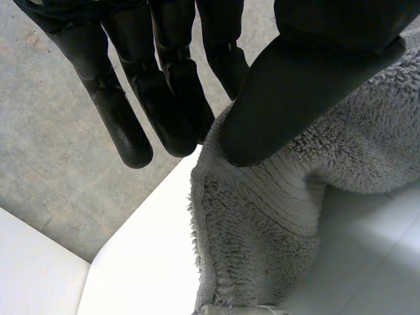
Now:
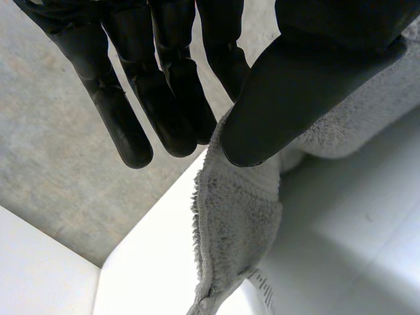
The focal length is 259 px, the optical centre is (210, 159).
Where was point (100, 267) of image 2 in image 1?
[89, 262]
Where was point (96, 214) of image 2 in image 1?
[86, 206]
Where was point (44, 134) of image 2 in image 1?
[29, 120]
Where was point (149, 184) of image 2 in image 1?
[143, 175]
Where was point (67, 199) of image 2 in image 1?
[55, 189]
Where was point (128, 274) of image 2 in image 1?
[116, 269]
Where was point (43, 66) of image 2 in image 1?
[27, 46]
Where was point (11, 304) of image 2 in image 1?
out of view
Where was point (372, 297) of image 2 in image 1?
[397, 291]
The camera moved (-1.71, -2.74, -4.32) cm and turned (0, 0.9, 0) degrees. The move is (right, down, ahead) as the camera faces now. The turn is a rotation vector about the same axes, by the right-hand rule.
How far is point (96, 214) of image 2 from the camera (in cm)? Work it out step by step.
Match in image 1: (86, 206)
Lens distortion: small
Corrected for the turn = (86, 206) rotated by (0, -0.9, 0) degrees = (81, 206)
Shift in x = 81 − 96 = -15 px
Pixels from centre = 81 − 210 = -129 px
Depth = (focal length × move right − pixels from centre × move ahead) ÷ shift = (259 × (-1.71) − (-129) × (-4.32)) ÷ (-15) = (-442.89 − 557.28) ÷ (-15) = -1000.17 ÷ (-15) = 66.7 cm
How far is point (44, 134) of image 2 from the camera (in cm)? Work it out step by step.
Match in image 1: (29, 120)
Lens distortion: small
Corrected for the turn = (29, 120) rotated by (0, -0.9, 0) degrees = (23, 120)
Shift in x = 23 − 44 = -21 px
Pixels from centre = 23 − 210 = -187 px
Depth = (focal length × move right − pixels from centre × move ahead) ÷ shift = (259 × (-1.71) − (-187) × (-4.32)) ÷ (-21) = (-442.89 − 807.84) ÷ (-21) = -1250.73 ÷ (-21) = 59.6 cm
